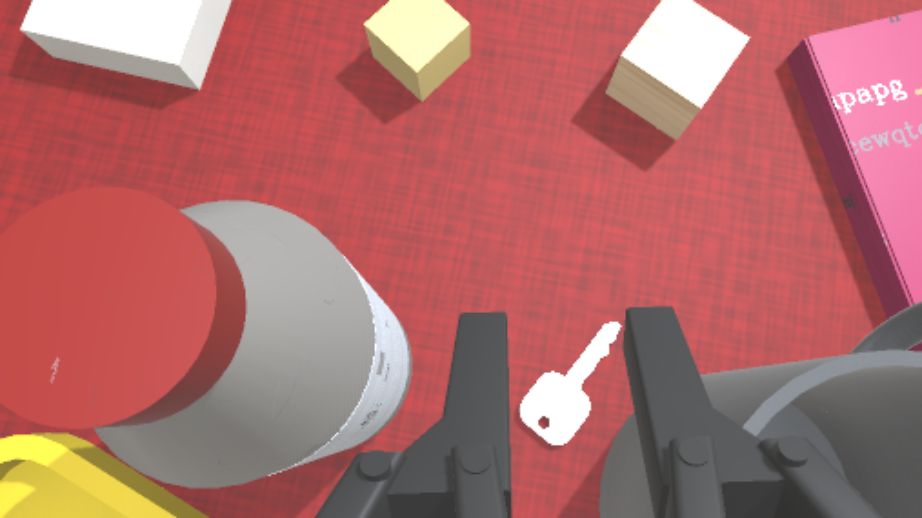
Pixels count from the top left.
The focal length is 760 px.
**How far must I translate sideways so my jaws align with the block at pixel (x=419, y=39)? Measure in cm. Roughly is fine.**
left 4 cm

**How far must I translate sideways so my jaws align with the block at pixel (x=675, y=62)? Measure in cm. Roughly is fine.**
right 5 cm

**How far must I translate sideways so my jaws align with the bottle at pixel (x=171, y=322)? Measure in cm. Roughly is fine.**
left 5 cm

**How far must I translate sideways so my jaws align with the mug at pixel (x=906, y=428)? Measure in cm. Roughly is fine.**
right 9 cm

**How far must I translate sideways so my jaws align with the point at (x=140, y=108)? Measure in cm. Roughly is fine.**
left 14 cm

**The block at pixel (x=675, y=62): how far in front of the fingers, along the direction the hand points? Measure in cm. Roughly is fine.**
about 13 cm

